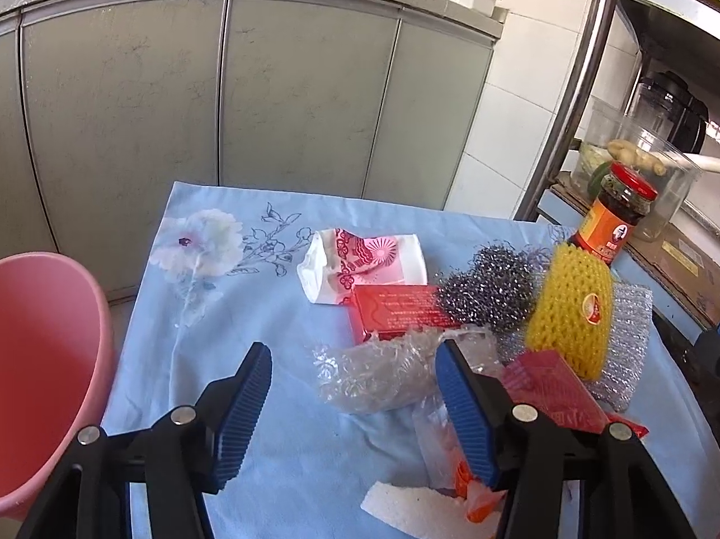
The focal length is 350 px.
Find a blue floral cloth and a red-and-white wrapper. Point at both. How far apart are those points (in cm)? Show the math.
Blue floral cloth: pixel (219, 286), depth ~ 23.4 cm
Red-and-white wrapper: pixel (340, 258), depth ~ 23.9 cm
Gap in the image plane ~ 9.0 cm
Depth gap = 23.9 - 23.4 = 0.5 cm
Total distance = sqrt(gap in the image plane**2 + depth gap**2) = sqrt(9.0**2 + 0.5**2) = 9.0 cm
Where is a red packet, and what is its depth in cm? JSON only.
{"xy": [387, 311], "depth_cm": 21.9}
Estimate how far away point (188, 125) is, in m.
0.574
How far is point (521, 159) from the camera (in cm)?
90.7
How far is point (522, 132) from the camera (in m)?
0.875
